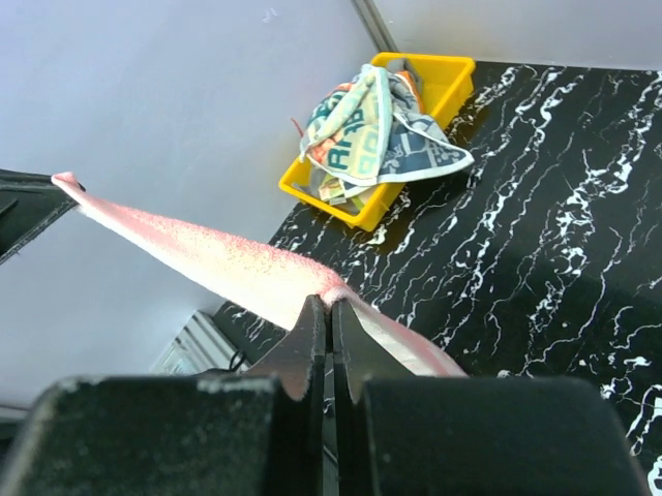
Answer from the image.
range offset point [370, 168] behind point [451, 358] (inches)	5.5
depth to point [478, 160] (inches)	26.9
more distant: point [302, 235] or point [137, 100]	point [302, 235]
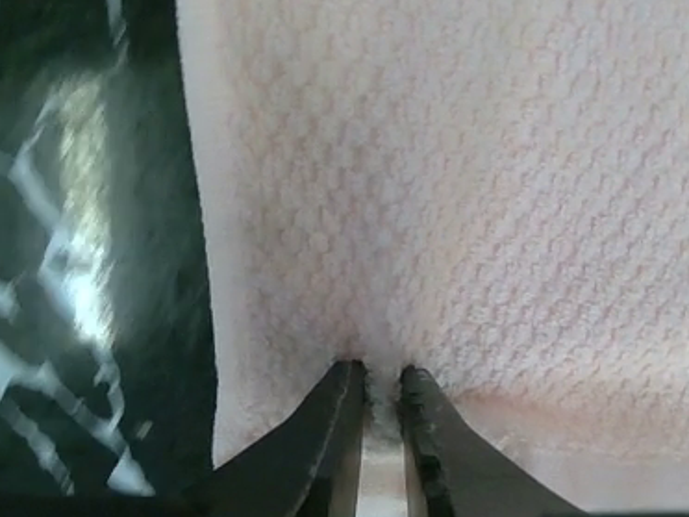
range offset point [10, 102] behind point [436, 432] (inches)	1.2
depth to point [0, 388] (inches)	5.8
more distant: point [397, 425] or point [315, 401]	point [397, 425]
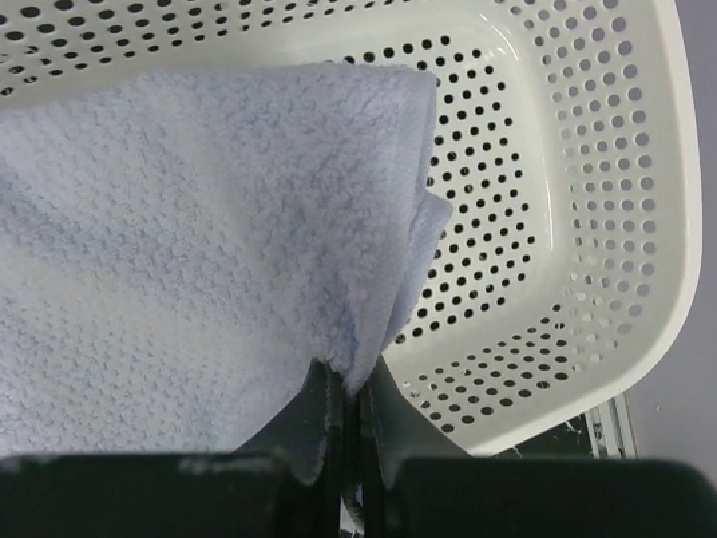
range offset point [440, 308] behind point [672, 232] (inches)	2.1
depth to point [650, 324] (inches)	10.9
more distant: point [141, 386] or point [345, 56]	point [345, 56]
